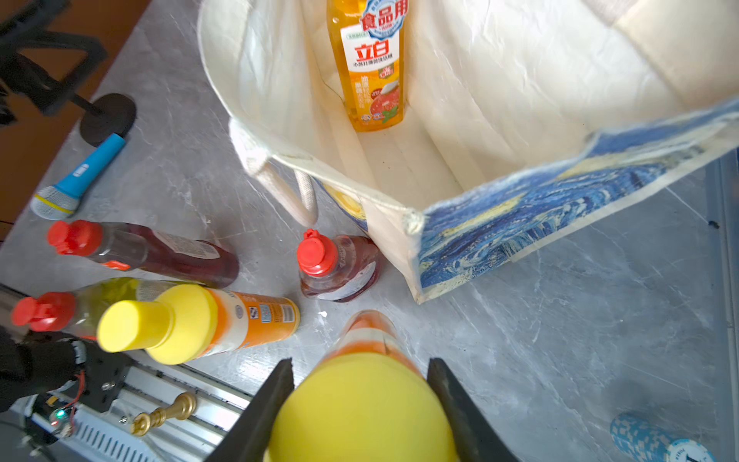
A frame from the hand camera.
Prompt: Tell me the distance from the viewpoint to the surface at 277,331. Roughly is fine. Tell me briefly.
Response: The depth is 302 mm.

Prompt: Tell me the distance from the viewpoint to the surface at 475,278. Roughly is fine. Tell me briefly.
Response: The depth is 360 mm.

Prompt: Tell me the distance from the viewpoint to the surface at 172,293. Roughly is fine. Tell me briefly.
Response: The depth is 192 mm.

Prompt: Tell me the distance from the viewpoint to the surface at 167,176. Roughly is fine. Tell me briefly.
Response: The depth is 483 mm.

Prompt: Tell me the distance from the viewpoint to the surface at 186,378. Roughly is fine. Tell me briefly.
Response: The depth is 379 mm.

Prompt: Tell me the distance from the viewpoint to the surface at 363,415. Roughly is fine. Tell me briefly.
Response: The depth is 65 mm.

